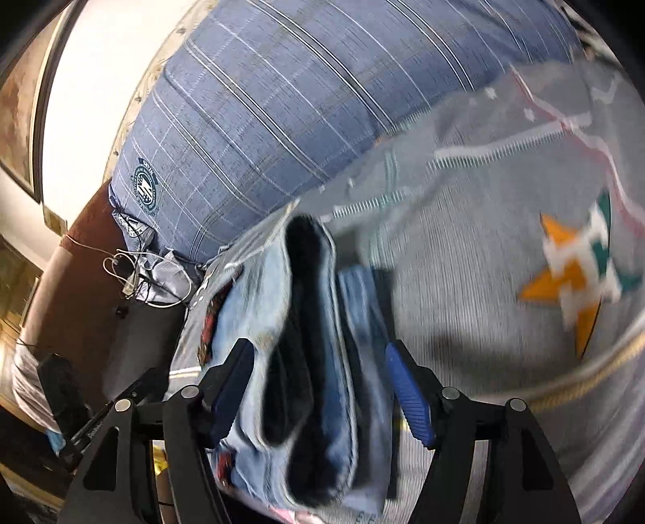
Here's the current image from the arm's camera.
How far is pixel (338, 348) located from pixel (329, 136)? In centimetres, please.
33.1
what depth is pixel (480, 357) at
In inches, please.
4.6
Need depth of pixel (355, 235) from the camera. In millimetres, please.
249
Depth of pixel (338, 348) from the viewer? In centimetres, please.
15.8
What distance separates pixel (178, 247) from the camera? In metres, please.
0.634
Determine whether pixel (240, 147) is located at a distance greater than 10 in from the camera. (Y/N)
Y
